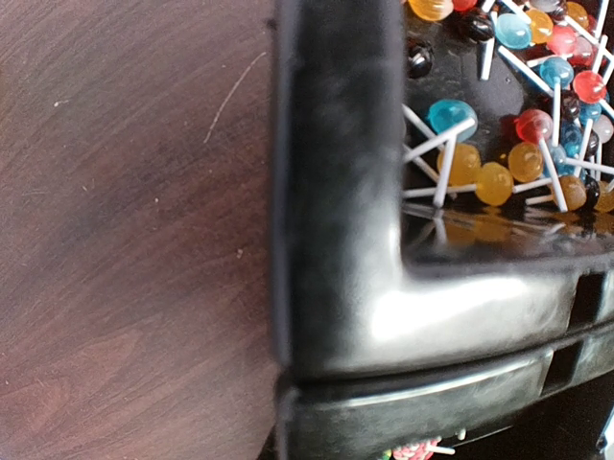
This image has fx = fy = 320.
<question>In this picture, how far from the camera is the spot at (177, 183) in cm? Just the number.</question>
<answer>14.6</answer>
<question>From this vantage point, how far off is the spot at (83, 63) in cm? Just the number.</question>
<answer>13.1</answer>
<question>Estimate depth: the spot at (68, 185). Measure in cm. Just the number.</question>
<answer>13.9</answer>
<question>The spot at (451, 176) — depth in cm? Just the number.</question>
<answer>9.5</answer>
<question>Depth estimate for the spot at (547, 416), please. Measure in cm. Just the number.</question>
<answer>13.4</answer>
